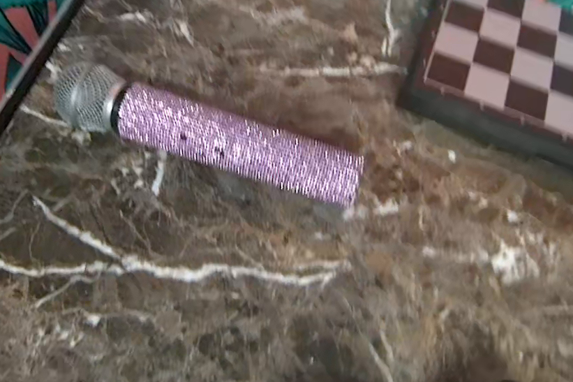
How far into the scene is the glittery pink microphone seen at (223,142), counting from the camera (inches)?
Around 13.4 inches.
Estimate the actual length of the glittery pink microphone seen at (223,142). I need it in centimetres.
I'd put the glittery pink microphone seen at (223,142) at 22.8 centimetres.
